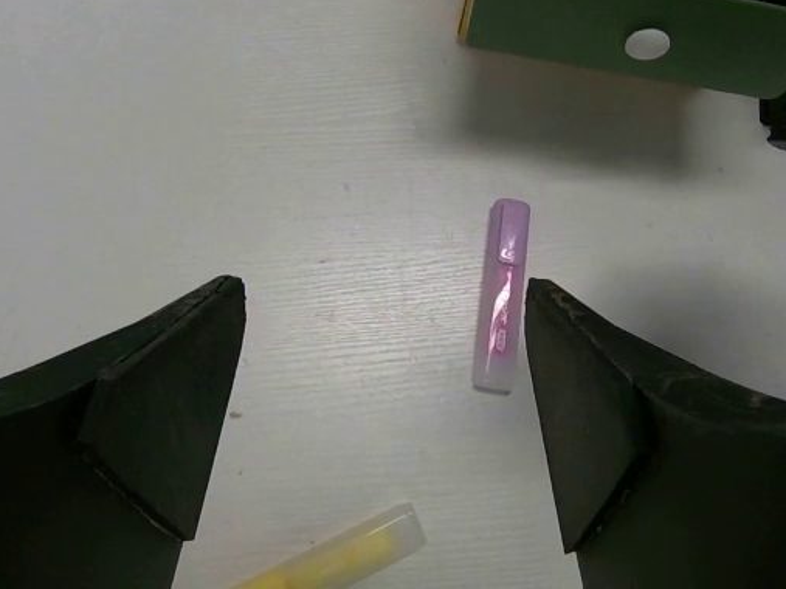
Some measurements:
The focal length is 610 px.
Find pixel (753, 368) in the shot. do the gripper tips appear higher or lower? higher
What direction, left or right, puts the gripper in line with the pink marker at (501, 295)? right
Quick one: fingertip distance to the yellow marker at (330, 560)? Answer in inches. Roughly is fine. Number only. 9
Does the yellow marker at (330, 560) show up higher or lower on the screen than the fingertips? lower
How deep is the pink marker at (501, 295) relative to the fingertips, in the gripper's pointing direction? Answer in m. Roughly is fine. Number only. 0.12
